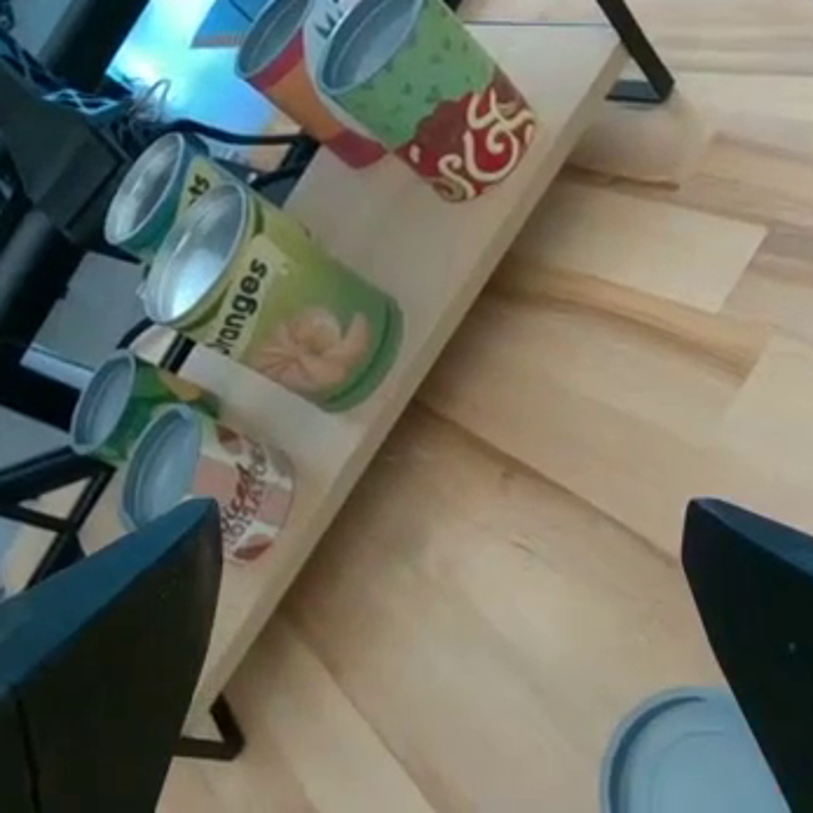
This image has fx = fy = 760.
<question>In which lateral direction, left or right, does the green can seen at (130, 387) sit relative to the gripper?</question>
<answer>left</answer>
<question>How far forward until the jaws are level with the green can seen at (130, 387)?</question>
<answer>about 0.289 meters</answer>
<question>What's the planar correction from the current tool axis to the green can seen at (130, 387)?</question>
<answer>left by 0.152 meters / down by 0.083 meters</answer>
